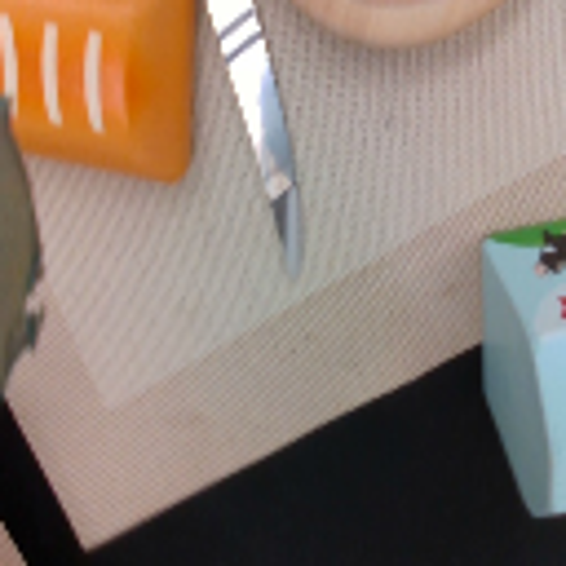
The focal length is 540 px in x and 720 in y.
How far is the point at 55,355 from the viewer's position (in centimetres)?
22.2

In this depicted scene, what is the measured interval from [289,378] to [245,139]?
7.4 cm

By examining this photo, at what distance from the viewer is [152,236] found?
209 mm

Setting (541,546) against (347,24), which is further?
(541,546)

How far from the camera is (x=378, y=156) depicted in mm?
197

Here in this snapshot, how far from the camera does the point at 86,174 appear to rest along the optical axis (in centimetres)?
20.5

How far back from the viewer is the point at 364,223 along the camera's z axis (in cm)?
20.3

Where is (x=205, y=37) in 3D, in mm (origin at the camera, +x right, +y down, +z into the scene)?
(-27, -66, 189)

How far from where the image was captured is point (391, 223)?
0.204 metres

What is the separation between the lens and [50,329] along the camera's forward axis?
219 millimetres

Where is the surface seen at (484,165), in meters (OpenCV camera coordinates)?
(0.074, -0.034, 0.199)

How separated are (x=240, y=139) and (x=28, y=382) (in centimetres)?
11.7

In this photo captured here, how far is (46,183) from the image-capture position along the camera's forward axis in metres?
0.206

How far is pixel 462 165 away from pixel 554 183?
35mm

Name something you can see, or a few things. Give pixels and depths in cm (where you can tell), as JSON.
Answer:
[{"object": "loaf", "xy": [99, 90], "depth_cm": 17.6}, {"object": "knife blade", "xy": [267, 139], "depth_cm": 19.7}, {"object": "carton", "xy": [532, 364]}]

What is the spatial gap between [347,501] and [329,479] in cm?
1.1
